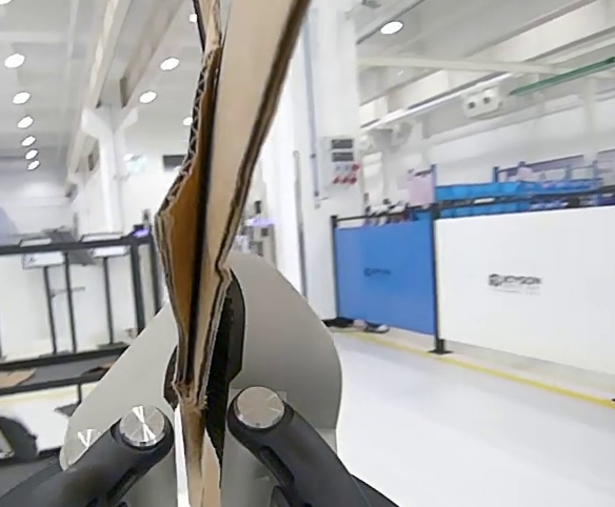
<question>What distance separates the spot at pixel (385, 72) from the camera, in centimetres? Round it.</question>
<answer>639</answer>
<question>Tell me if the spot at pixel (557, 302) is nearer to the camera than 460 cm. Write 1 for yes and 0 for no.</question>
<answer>1</answer>
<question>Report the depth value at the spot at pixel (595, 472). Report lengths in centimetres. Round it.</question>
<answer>220</answer>
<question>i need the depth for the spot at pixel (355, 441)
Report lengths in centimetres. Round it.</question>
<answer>259</answer>
